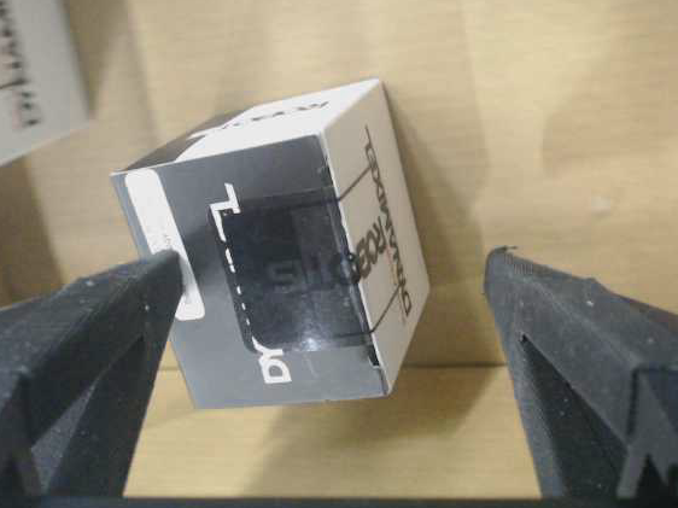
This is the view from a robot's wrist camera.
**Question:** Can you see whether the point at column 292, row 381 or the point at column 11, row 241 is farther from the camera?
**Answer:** The point at column 11, row 241

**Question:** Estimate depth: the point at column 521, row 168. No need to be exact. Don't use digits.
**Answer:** Eighteen centimetres

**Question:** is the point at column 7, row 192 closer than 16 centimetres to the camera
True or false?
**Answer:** False

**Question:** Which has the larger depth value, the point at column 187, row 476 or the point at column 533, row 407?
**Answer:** The point at column 187, row 476

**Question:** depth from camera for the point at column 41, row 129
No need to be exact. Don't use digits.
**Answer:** Twenty centimetres

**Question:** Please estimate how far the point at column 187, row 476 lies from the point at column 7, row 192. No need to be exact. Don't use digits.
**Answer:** Ten centimetres

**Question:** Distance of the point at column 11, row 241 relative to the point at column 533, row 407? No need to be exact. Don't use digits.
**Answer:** Sixteen centimetres

